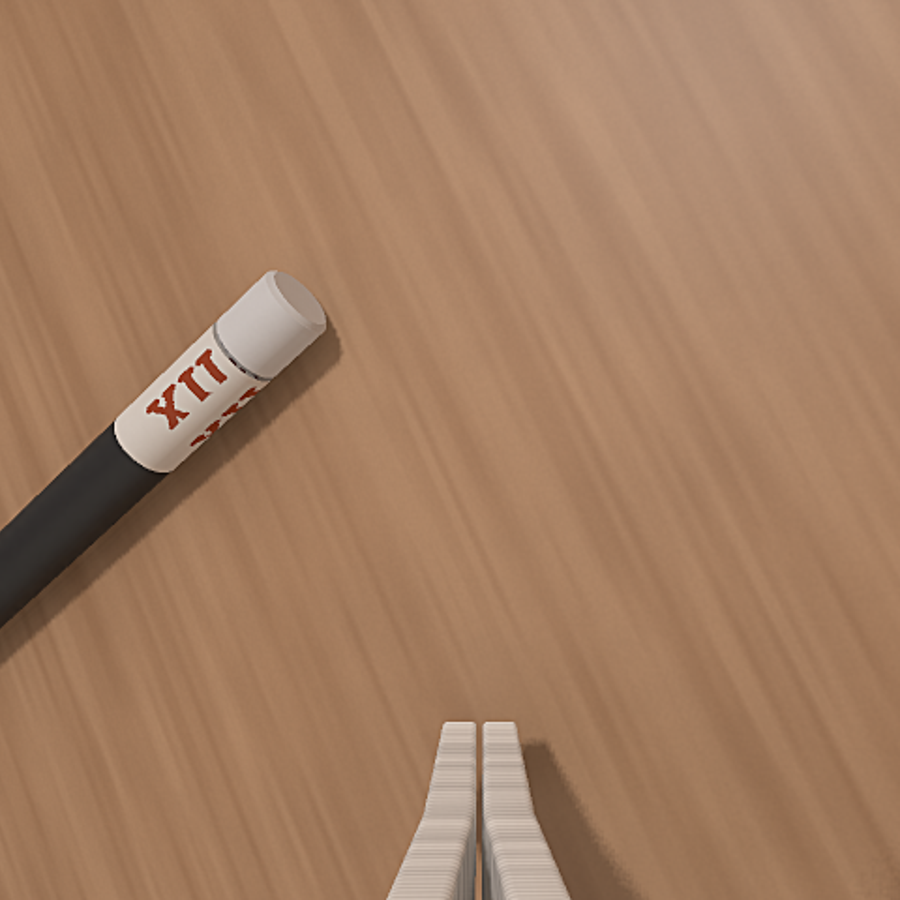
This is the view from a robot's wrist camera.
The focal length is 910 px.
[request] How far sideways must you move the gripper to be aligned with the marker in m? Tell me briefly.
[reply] Best guess: 0.066m left.
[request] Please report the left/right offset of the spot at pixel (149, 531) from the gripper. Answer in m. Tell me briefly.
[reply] 0.065m left, more or less.
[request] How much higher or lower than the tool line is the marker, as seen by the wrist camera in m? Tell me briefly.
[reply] You need 0.032m up.
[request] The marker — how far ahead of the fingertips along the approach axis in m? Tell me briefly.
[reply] Approx. 0.041m.
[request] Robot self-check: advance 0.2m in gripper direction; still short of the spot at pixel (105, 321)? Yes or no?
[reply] no
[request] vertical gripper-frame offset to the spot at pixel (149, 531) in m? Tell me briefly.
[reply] That's 0.015m up, gripper frame.
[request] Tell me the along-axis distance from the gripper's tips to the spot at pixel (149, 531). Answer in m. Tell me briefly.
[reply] 0.048m or so.
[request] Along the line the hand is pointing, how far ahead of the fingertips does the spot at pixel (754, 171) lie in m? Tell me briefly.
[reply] About 0.035m, forward only.
